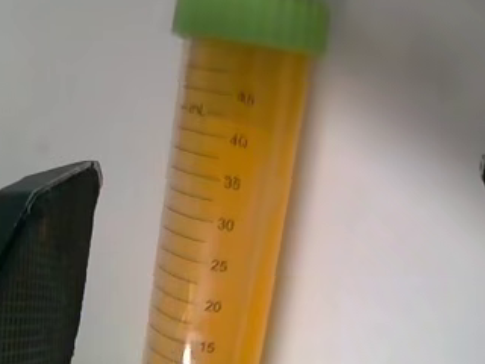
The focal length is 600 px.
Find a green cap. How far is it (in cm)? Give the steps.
Position in the image: (259, 14)
Edges: (176, 3), (328, 24)
Apparent size = sqrt((328 - 176)**2 + (24 - 3)**2) = 153 px
Real size ~ 3.4 cm
Depth = focal length * real size / apparent size = 600 * 3.4 / 153 = 13.3 cm
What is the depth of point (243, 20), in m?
0.12
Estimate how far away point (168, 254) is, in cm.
14.4
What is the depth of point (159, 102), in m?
0.16
